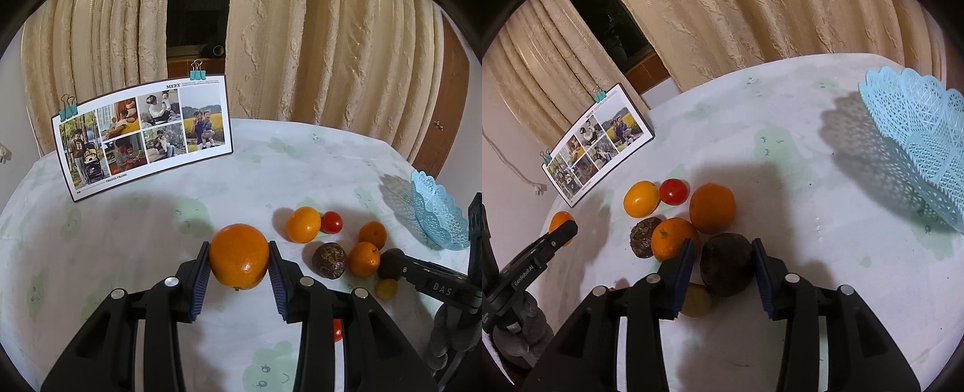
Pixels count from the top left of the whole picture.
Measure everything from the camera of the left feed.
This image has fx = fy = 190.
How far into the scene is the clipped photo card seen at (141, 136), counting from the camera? 23.7 cm.
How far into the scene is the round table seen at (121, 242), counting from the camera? 17.7 cm.
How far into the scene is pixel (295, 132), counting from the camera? 39.8 cm.
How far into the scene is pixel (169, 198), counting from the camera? 23.3 cm.
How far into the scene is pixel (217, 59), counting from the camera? 49.4 cm.
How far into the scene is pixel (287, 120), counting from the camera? 57.4 cm.
